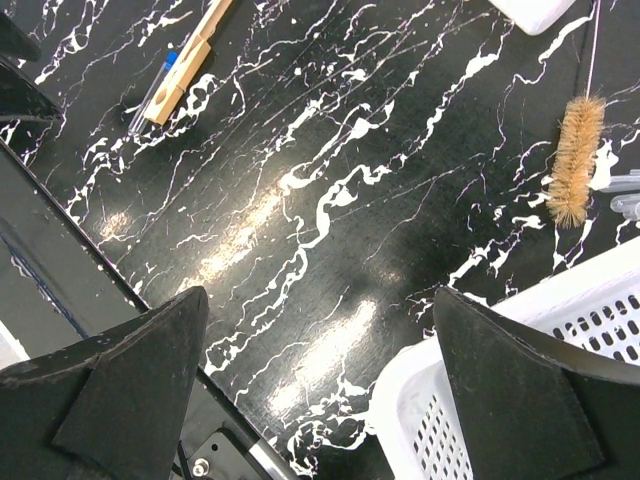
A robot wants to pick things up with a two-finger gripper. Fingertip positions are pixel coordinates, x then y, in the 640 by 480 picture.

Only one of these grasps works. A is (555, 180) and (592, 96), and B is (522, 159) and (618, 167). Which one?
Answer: B

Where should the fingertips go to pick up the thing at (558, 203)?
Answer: [[536, 160], [602, 166]]

